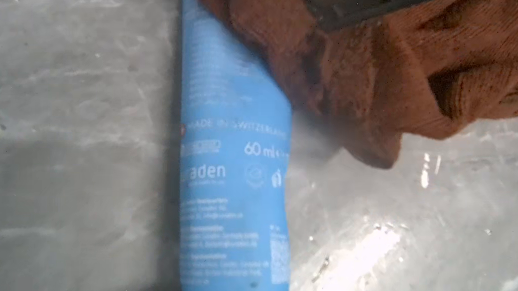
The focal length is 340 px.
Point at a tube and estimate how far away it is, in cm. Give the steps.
Position in the image: (236, 110)
Edge pixels: (179, 208), (284, 208)
Span in the image = 284 − 179 = 105 px
Actual span ≈ 2.8 cm
Depth = focal length × actual span / span in the image = 340 × 2.8 / 105 = 9.1 cm
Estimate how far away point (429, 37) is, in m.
0.114
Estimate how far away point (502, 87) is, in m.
0.116
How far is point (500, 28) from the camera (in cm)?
12.1
